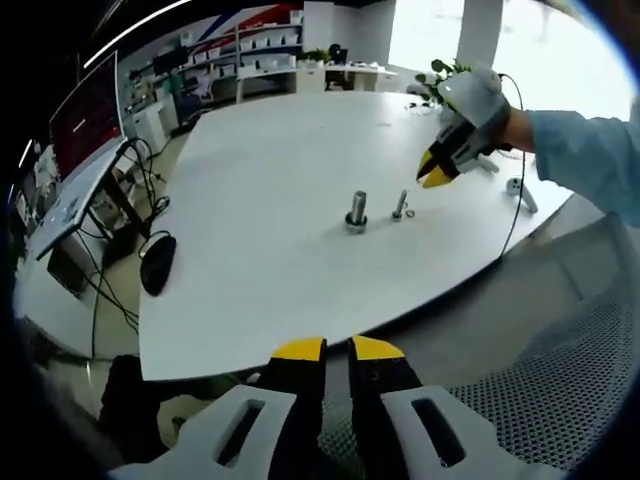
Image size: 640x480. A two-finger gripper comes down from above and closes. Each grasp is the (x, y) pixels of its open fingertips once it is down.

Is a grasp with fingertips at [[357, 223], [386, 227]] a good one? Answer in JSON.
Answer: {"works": false, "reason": "misses"}

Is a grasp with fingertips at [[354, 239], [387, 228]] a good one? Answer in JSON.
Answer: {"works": false, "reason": "misses"}

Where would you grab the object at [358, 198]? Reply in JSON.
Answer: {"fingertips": [[341, 209], [373, 213]]}

